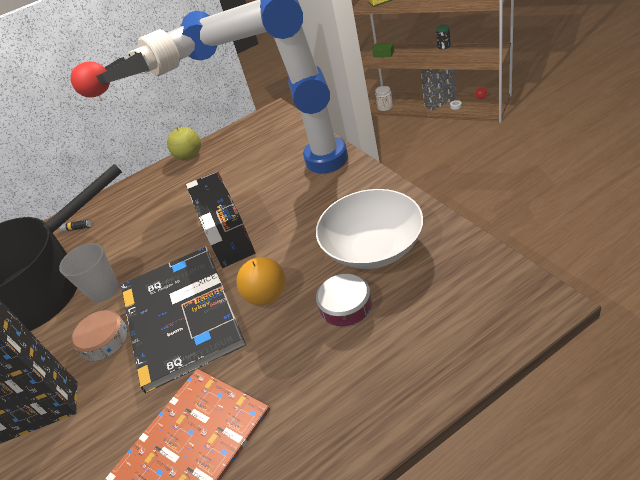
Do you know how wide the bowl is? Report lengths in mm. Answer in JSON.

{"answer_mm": 178}

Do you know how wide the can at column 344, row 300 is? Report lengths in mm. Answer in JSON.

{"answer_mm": 81}

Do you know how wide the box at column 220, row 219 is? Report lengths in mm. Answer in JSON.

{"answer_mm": 63}

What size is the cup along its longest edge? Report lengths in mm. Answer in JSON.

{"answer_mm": 107}

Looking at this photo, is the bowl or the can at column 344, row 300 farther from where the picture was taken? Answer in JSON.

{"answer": "bowl"}

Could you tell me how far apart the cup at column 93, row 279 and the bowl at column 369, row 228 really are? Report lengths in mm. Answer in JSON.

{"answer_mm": 493}

